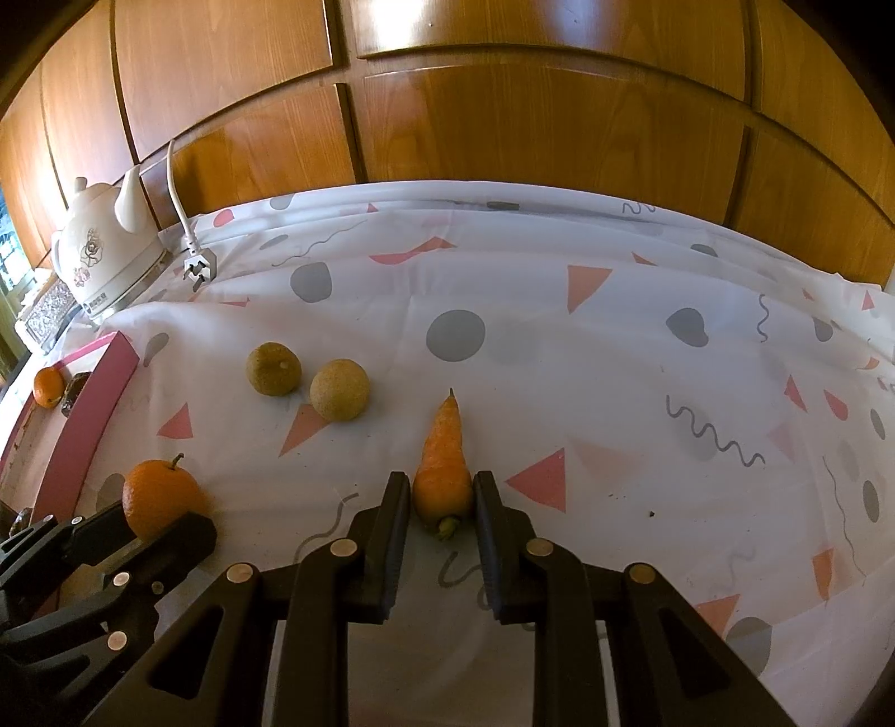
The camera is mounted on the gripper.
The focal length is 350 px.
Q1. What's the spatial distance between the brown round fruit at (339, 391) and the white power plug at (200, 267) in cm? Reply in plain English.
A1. It's about 24.0 cm.

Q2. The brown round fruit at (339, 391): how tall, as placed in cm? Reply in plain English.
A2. It's 1.7 cm tall.

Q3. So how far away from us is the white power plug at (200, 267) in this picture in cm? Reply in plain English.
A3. About 24.8 cm from the camera.

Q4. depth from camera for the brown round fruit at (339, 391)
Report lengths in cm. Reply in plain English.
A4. About 13.6 cm.

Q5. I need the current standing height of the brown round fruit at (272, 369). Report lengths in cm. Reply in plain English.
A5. It's 2.3 cm tall.

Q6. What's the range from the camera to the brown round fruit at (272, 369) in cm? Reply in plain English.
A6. Approximately 14.6 cm.

